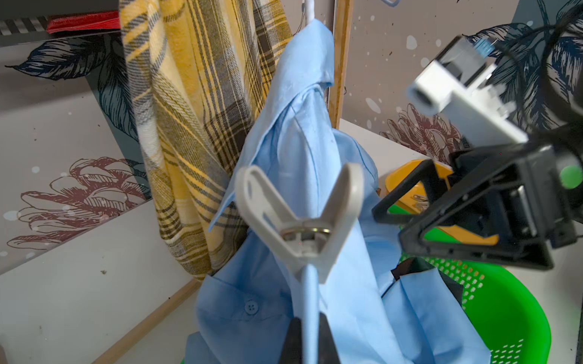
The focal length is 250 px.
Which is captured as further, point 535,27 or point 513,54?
point 513,54

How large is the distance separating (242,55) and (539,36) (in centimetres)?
60.3

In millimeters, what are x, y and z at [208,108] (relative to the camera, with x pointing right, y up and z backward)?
(-72, 60, -225)

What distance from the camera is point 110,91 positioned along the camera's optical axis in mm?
491

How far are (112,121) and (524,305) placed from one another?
0.70 m

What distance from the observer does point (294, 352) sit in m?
0.07

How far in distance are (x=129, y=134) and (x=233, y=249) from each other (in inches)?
17.37

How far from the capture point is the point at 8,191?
0.44 metres

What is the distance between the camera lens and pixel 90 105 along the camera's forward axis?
0.48 metres

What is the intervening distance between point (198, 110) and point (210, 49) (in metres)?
0.05

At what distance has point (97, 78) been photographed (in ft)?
1.54

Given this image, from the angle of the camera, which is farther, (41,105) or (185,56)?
(41,105)

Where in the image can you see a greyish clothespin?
[301,221]

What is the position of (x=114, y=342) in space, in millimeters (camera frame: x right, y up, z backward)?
(-242, -206, -356)

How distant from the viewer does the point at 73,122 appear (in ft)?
1.54

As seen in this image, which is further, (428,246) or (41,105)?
(41,105)

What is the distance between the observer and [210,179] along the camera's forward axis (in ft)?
0.57

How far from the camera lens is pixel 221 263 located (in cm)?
23.0
